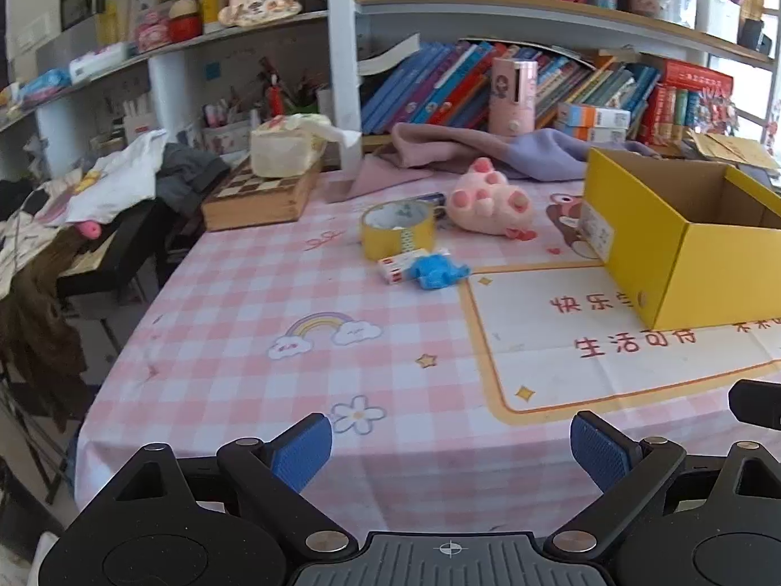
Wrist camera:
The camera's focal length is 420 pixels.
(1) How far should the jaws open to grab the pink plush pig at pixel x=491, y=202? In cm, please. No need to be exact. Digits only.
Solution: 7
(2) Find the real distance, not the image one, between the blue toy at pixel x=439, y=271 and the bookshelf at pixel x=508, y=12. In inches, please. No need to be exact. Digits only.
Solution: 23
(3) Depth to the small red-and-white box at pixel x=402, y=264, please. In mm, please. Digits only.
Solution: 438
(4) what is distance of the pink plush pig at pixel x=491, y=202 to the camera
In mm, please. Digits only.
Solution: 484
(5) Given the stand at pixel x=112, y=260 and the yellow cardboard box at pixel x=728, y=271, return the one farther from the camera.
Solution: stand
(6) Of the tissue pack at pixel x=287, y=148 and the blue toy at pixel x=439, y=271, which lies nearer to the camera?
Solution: blue toy
